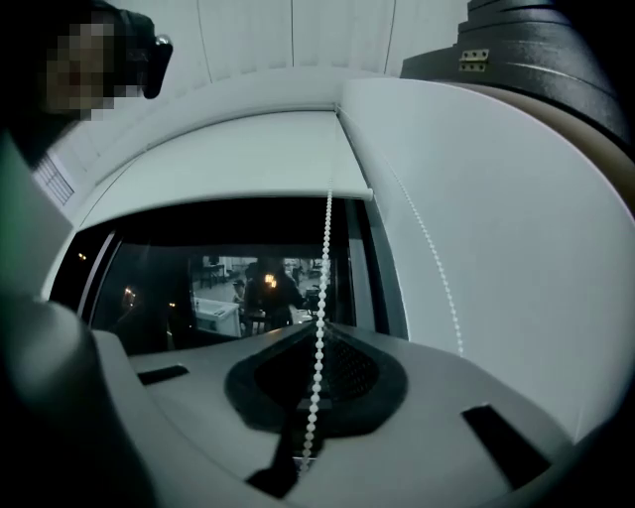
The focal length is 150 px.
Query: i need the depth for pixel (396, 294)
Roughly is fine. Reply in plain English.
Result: Looking through the camera, pixel (396, 294) is about 21 centimeters away.
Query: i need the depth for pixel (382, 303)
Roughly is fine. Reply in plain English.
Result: Looking through the camera, pixel (382, 303) is about 22 centimeters away.
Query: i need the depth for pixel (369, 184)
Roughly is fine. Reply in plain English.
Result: Looking through the camera, pixel (369, 184) is about 37 centimeters away.
